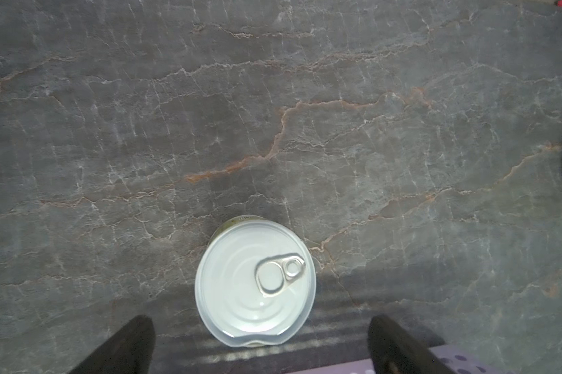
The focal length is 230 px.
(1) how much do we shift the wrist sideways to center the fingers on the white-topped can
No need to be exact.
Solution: left: 1 mm
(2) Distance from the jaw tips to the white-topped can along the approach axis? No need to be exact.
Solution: ~43 mm
